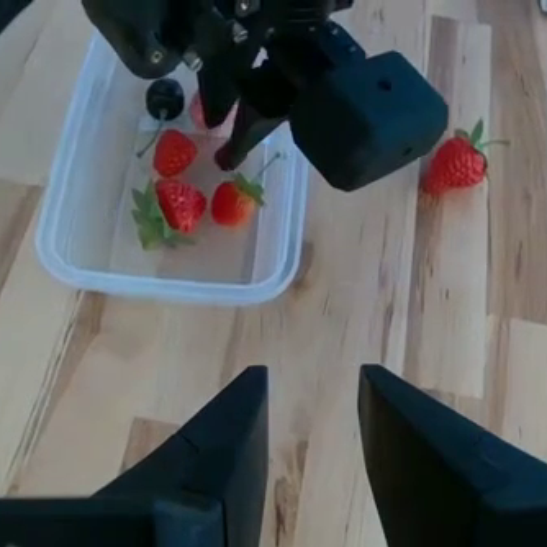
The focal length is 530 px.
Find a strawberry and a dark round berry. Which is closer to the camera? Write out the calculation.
Strawberry: at (171, 202), depth ≈ 29.2 cm
Dark round berry: at (164, 99), depth ≈ 32.2 cm
Depths: 29.2 < 32.2
Answer: strawberry
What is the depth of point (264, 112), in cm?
23.5
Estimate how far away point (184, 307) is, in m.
0.29
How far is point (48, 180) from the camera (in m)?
0.31
